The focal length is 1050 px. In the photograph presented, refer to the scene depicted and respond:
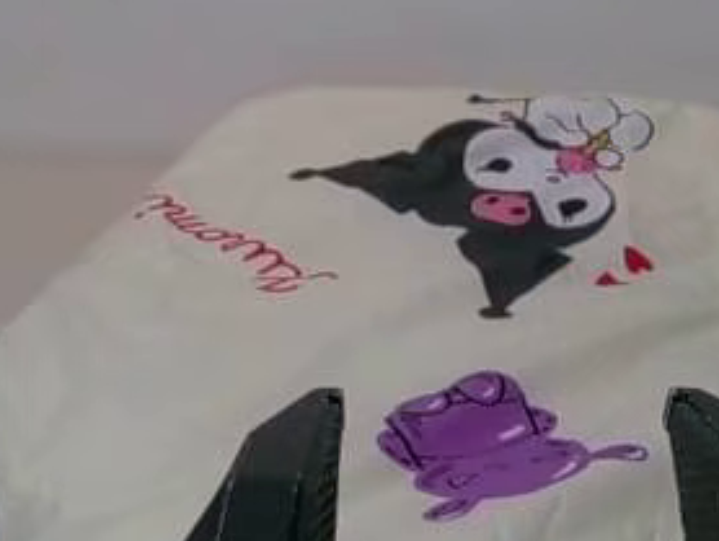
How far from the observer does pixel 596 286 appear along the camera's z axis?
0.61 metres

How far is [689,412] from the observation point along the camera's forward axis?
0.338 ft

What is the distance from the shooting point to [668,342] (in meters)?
0.55

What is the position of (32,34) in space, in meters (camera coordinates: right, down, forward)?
(-0.282, -0.204, 0.926)

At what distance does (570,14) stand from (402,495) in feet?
1.78

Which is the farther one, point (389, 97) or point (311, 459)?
point (389, 97)

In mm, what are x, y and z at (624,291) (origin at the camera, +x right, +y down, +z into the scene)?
(153, 12, 601)

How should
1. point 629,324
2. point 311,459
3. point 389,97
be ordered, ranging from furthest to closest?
point 389,97
point 629,324
point 311,459

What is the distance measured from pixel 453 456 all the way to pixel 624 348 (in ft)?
0.46

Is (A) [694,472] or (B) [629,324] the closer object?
(A) [694,472]

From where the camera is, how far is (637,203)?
2.250ft

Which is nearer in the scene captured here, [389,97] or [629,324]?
[629,324]

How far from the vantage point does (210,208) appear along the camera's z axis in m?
0.67

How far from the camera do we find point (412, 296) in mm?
583

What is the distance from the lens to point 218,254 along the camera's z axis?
2.018 ft

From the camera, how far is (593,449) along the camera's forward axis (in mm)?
451

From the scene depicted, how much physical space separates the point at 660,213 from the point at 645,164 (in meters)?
0.06

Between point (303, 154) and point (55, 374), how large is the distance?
296 millimetres

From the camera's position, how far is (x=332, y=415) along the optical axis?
0.10 m

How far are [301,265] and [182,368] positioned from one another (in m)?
0.13

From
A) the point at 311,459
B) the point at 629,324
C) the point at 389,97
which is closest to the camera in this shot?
the point at 311,459

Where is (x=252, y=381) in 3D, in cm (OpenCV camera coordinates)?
(-5.0, 5.3, 50.1)

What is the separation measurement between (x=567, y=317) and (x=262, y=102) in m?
0.35
